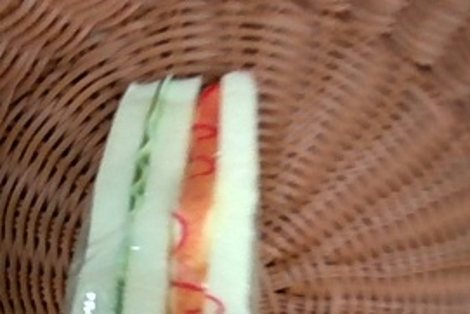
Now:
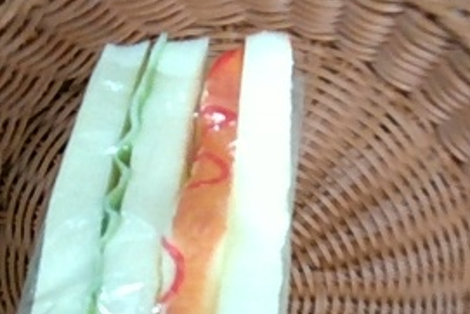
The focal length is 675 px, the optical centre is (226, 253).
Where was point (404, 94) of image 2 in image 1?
[425, 69]
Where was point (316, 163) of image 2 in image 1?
[329, 146]
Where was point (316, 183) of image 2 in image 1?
[329, 168]
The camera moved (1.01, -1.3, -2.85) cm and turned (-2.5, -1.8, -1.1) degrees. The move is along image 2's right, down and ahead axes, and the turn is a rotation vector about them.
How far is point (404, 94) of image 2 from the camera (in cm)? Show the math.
In image 1: (425, 69)
Lens distortion: small
With the camera's turn undone = (425, 69) rotated by (2.5, 1.8, 1.1) degrees = (455, 39)
Shift in y = 39 − 94 = -55 px
Pixels from centre = 39 − 253 = -214 px
Depth = (focal length × move down − pixels from centre × move ahead) / shift = (675 × (-1.3) − (-214) × (-2.85)) / (-55) = (-877.5 − 609.9) / (-55) = -1487.4 / (-55) = 27.0 cm
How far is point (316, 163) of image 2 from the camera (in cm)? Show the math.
In image 1: (329, 146)
Lens distortion: small
With the camera's turn undone = (329, 146) rotated by (2.5, 1.8, 1.1) degrees = (354, 117)
Shift in y = 117 − 163 = -46 px
Pixels from centre = 117 − 253 = -136 px
Depth = (focal length × move down − pixels from centre × move ahead) / shift = (675 × (-1.3) − (-136) × (-2.85)) / (-46) = (-877.5 − 387.6) / (-46) = -1265.1 / (-46) = 27.5 cm
